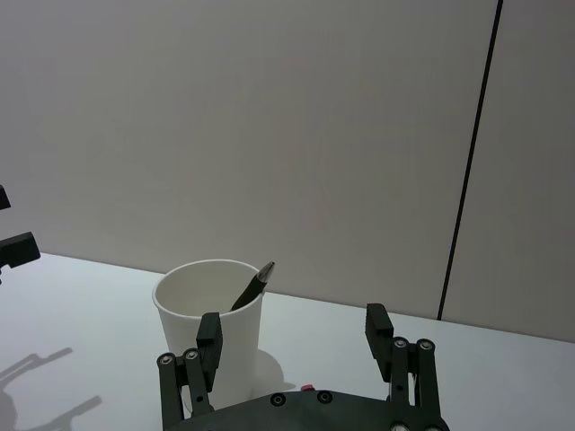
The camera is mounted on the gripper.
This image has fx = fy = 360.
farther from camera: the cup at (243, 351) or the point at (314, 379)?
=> the point at (314, 379)
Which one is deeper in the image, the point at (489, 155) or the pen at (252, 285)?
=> the point at (489, 155)
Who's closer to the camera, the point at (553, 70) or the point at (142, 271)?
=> the point at (553, 70)
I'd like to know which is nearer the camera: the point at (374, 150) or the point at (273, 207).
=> the point at (374, 150)
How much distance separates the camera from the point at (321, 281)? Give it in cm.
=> 44.9 centimetres
